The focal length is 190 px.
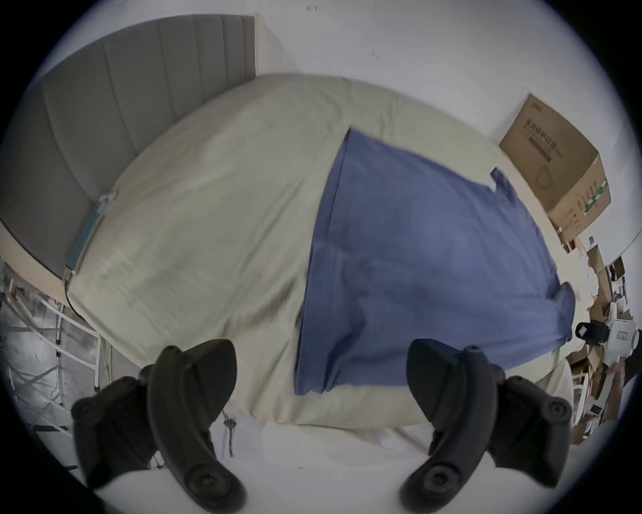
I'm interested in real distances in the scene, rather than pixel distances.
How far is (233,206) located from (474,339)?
1.112 ft

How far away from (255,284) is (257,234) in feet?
0.183

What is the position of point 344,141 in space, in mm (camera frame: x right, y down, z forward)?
(43, -212, 302)

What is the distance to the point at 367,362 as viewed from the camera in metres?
0.150

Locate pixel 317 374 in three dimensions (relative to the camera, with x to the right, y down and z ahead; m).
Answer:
(-0.003, 0.096, 0.138)

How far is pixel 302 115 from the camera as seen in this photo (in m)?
0.345

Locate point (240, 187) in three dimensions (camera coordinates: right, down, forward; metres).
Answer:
(-0.107, -0.093, 0.225)

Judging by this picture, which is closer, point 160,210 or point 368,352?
point 368,352

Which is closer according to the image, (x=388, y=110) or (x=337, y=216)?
(x=337, y=216)

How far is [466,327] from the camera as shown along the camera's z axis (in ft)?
0.578

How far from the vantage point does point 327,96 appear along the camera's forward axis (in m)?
0.440

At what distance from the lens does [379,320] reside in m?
0.169

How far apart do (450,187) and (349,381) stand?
0.357 meters

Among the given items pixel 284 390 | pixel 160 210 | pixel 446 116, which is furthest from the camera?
pixel 446 116

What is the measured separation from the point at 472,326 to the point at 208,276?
1.004 ft

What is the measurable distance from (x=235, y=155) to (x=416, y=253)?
0.994 feet

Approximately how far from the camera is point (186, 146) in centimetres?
27.1

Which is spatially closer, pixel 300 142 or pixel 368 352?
pixel 368 352

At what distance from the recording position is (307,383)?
5.24 inches

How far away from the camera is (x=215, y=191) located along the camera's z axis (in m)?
0.218

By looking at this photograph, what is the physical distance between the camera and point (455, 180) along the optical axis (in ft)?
1.012

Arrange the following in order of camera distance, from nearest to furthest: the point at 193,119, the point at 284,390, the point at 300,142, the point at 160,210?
1. the point at 284,390
2. the point at 160,210
3. the point at 300,142
4. the point at 193,119

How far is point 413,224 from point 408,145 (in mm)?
234
